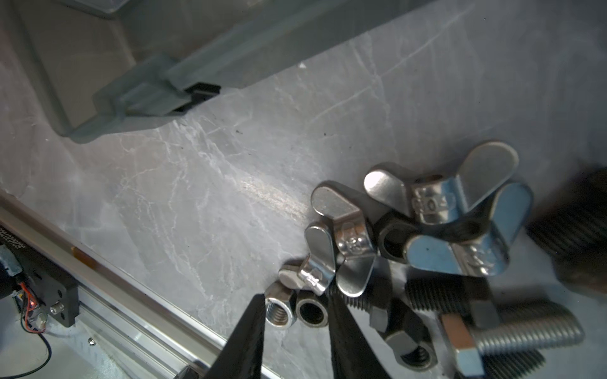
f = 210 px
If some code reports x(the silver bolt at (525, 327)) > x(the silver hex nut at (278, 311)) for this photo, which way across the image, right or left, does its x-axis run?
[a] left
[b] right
b

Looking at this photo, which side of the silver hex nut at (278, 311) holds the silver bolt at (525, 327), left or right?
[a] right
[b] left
a

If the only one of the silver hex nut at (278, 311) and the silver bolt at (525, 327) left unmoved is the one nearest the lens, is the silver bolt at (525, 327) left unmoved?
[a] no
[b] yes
b

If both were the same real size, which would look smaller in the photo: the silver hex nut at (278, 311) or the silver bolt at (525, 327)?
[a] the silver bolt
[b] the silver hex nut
b

